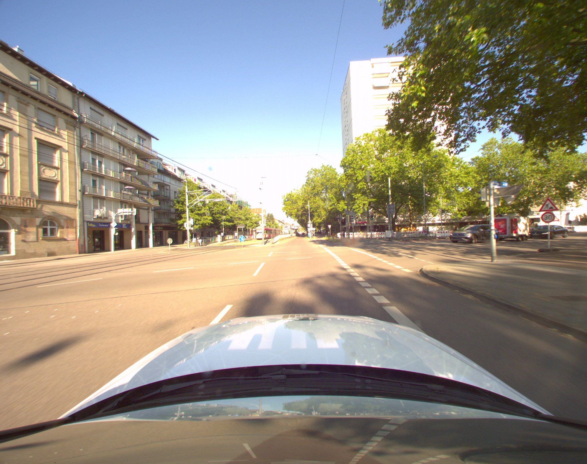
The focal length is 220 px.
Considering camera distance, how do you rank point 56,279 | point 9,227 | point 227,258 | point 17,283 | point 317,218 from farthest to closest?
1. point 317,218
2. point 9,227
3. point 227,258
4. point 56,279
5. point 17,283

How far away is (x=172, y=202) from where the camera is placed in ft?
164

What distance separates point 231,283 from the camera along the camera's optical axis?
6388mm

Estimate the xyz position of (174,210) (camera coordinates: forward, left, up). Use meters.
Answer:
(50.78, 28.41, 4.62)

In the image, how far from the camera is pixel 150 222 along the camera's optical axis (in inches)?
1460

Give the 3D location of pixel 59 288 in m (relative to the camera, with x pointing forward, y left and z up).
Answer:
(6.42, 6.97, -1.66)

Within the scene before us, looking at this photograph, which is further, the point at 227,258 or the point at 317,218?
the point at 317,218

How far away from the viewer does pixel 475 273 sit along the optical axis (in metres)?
6.62

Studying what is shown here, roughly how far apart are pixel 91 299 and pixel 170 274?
9.74ft

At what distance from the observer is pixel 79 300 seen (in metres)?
5.05

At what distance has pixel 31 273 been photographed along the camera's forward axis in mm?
9627

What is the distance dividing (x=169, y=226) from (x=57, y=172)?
2563 centimetres

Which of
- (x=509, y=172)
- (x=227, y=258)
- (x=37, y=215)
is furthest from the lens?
(x=509, y=172)

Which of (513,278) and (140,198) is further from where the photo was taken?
(140,198)

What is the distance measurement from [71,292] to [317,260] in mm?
8382

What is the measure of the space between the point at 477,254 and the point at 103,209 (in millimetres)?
38871

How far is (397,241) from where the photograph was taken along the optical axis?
25.1 metres

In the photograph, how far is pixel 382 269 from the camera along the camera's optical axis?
325 inches

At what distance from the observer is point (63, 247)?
2340 centimetres

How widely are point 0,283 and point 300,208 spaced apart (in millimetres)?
67801

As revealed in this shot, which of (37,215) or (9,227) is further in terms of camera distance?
(9,227)

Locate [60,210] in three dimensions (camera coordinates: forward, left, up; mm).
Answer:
(23216, 25035, 2103)

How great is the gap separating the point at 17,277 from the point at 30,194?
770 inches
